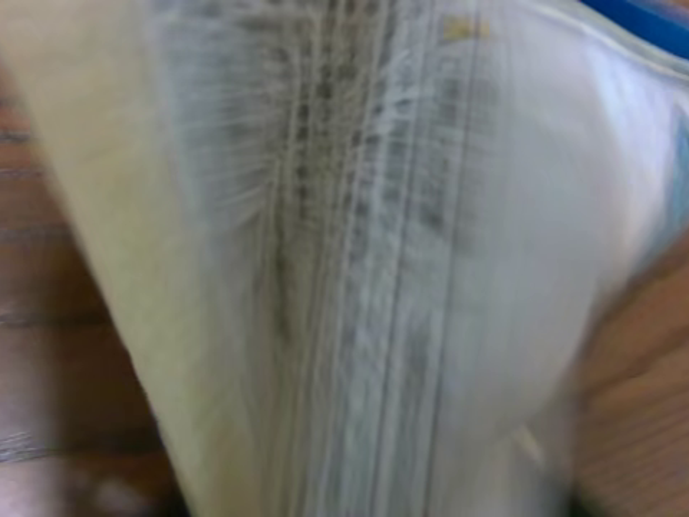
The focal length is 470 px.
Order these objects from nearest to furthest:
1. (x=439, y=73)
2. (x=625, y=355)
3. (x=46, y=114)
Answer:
(x=46, y=114) < (x=439, y=73) < (x=625, y=355)

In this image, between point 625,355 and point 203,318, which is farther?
point 625,355

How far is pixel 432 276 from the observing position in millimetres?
107

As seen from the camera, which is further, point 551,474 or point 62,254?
point 551,474

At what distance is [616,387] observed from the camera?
0.141 meters

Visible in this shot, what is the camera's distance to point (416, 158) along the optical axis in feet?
0.353

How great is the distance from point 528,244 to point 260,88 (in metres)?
0.078

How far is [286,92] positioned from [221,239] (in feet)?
0.110

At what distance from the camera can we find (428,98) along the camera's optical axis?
0.363 ft

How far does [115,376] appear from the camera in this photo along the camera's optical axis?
0.301 feet

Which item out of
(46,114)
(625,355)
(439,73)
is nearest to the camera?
(46,114)

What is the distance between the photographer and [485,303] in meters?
0.115

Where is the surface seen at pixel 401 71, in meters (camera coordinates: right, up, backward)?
(0.013, 0.044, -0.108)

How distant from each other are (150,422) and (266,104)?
0.069 m

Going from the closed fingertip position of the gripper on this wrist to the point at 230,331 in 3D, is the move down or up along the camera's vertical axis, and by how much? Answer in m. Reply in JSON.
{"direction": "up", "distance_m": 0.020}

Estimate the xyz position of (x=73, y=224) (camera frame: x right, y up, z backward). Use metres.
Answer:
(-0.051, 0.006, -0.088)

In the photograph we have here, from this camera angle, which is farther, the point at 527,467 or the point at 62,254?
the point at 527,467

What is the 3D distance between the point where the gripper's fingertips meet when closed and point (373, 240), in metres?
0.039

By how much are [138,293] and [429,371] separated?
0.064m

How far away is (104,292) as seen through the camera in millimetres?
90

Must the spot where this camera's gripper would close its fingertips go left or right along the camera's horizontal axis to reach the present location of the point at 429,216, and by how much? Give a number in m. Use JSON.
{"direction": "right", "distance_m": 0.019}

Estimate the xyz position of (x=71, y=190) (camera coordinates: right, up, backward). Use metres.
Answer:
(-0.051, 0.013, -0.087)

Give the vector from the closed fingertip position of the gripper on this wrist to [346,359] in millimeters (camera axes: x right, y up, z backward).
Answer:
(0, 14, 0)

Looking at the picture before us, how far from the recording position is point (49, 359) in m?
0.088

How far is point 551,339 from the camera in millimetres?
128

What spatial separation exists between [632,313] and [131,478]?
0.473 feet

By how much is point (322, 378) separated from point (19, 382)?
5.6cm
